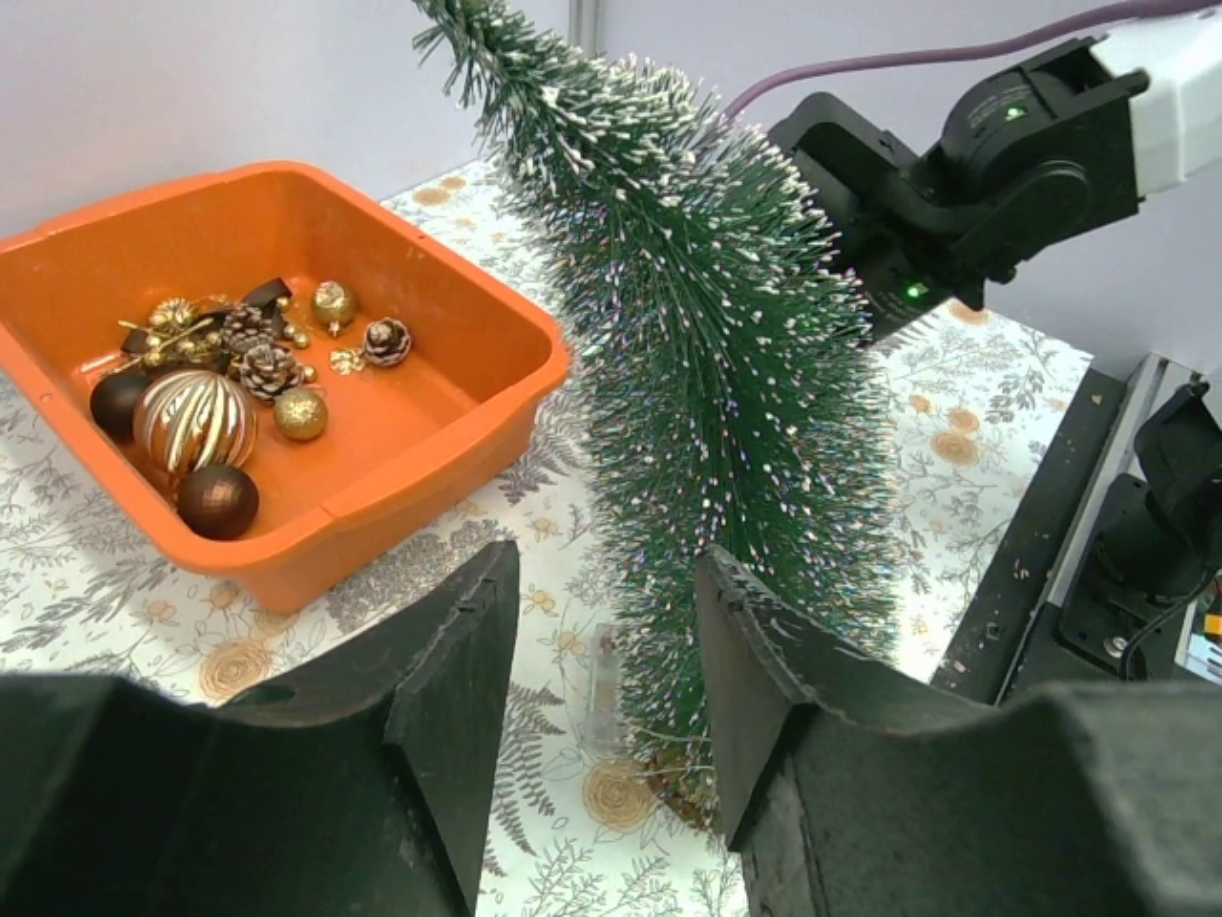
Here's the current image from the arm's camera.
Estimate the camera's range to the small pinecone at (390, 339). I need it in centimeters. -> Depth: 60.4 cm.
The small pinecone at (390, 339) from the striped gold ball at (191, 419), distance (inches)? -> It's about 6.7 in.
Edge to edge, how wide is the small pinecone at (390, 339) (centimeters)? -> Best guess: 3.8 cm.
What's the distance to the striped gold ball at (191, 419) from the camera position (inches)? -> 19.0 in, roughly.
